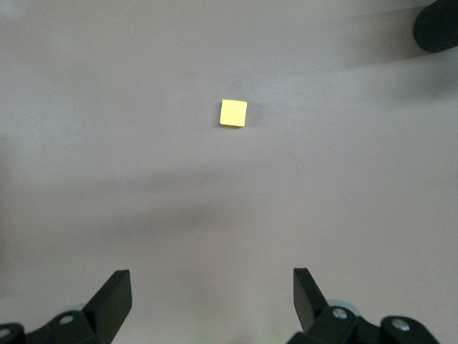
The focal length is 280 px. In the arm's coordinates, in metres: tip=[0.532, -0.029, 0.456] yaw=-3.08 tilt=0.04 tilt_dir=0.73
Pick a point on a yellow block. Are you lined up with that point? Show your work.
Yellow block: pixel (232, 109)
Spot straight below the gripper: (230, 171)
Gap right in the picture ≈ 0.008 m
Gap up in the picture ≈ 0.131 m
Picture right, in the arm's axes = (cos(yaw), sin(yaw)) = (cos(-3.08), sin(-3.08)) = (-0.998, -0.062)
Picture up, in the arm's axes = (-sin(yaw), cos(yaw)) = (0.062, -0.998)
Move = gap right × picture right + gap up × picture up = 0.008 × (-0.998, -0.062) + 0.131 × (0.062, -0.998) = (0.000, -0.131) m
New position = tip + move = (0.532, -0.029) + (0.000, -0.131) = (0.532, -0.160) m
Length of the move = √(0.000² + (-0.131)²) = 0.131 m
Lined up (within 0.02 m)? 0.131 ≥ 0.02, so no
